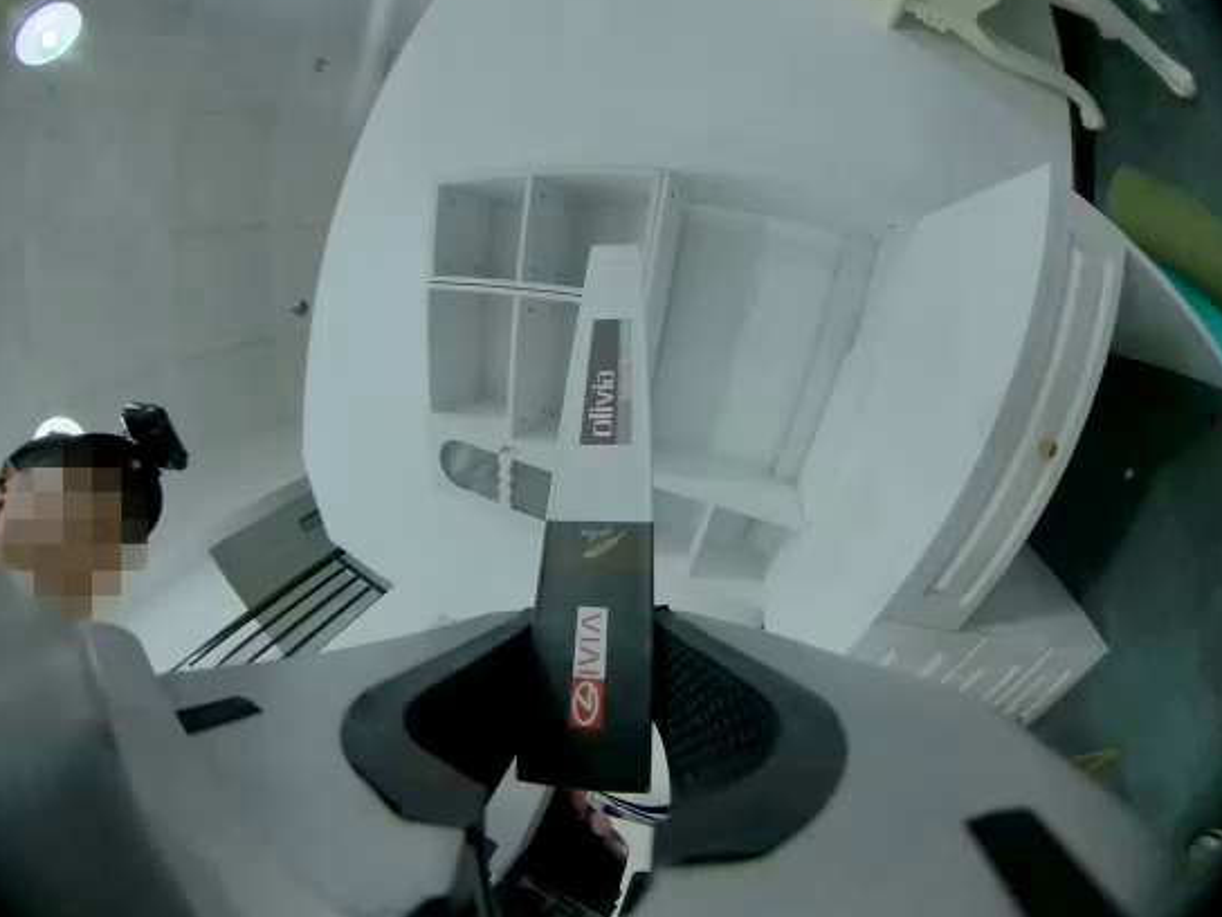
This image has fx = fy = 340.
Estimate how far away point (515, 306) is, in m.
0.792
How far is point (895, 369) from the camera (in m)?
0.495
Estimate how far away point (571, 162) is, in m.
0.664
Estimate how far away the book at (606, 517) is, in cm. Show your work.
Physical span ≈ 3.4 cm
Edges: (546, 512), (651, 522)
Span in the image = √((651 − 546)² + (522 − 512)²) = 105 px
Depth = focal length × physical span ÷ span in the image = 340 × 3.4 ÷ 105 = 11.0 cm
